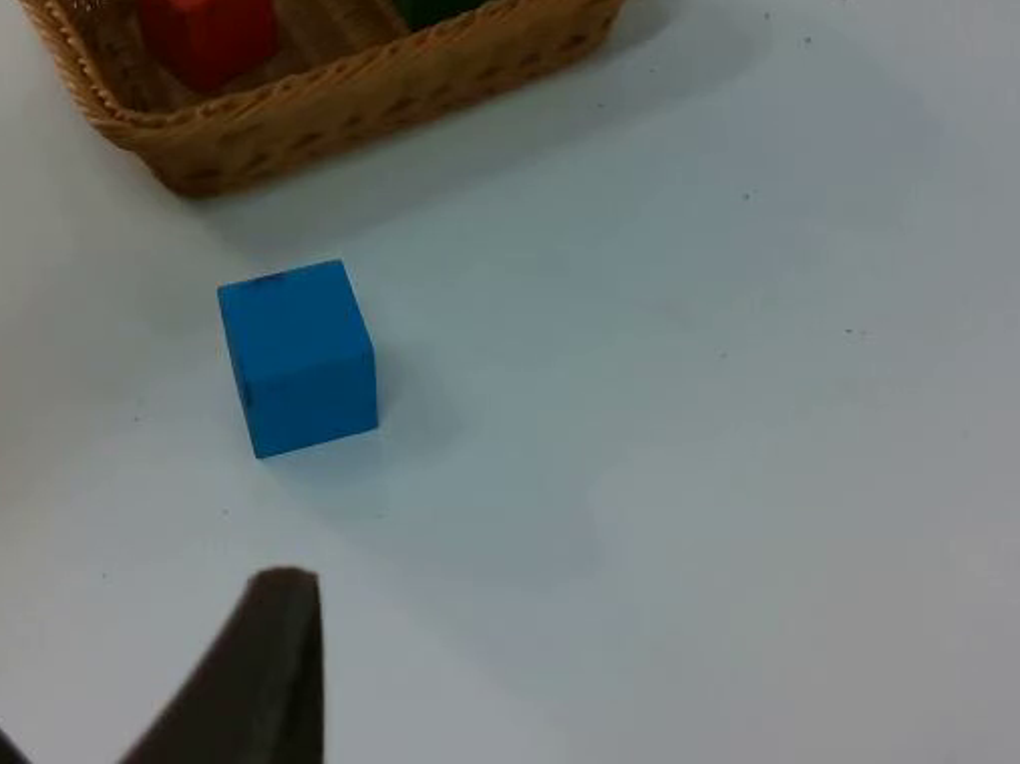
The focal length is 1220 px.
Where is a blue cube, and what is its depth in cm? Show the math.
Position in the image: (298, 356)
Edges: (281, 274), (323, 440)
Size in the image = √((323 − 281)² + (440 − 274)²) = 171 px
Actual size ≈ 6.6 cm
Distance from the camera = focal length × actual size / size in the image = 1220 × 6.6 / 171 = 47.1 cm
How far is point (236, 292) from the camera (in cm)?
46.3
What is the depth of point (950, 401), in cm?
47.7
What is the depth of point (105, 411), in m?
0.492
